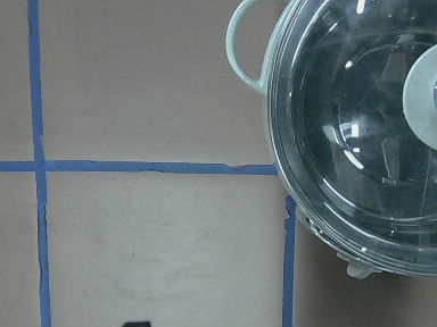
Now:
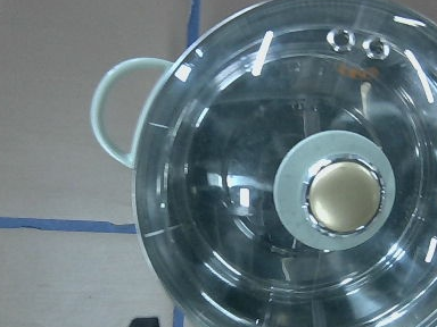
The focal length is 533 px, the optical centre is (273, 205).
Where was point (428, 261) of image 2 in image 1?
out of view
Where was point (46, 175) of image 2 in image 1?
[167, 121]
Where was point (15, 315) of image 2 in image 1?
[141, 251]
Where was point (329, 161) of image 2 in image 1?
out of view
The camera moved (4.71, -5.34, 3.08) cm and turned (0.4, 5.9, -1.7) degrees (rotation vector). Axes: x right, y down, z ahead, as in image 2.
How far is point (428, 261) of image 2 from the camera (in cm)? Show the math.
Match in image 1: out of view, so can't triangulate
Depth by eye ≈ 34.9 cm
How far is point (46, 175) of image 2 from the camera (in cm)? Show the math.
Match in image 1: (167, 121)
Lens distortion: small
With the camera's turn undone = (167, 121) rotated by (-0.4, -5.9, 1.7) degrees = (111, 119)
Shift in x = 111 − 46 = 65 px
Pixels from centre = 111 − 273 = -162 px
Depth = (focal length × move right − pixels from centre × move ahead) ÷ shift = (533 × 4.71 − (-162) × 3.08) ÷ 65 = (2510.43 − (-498.96)) ÷ 65 = 3009.39 ÷ 65 = 46.3 cm
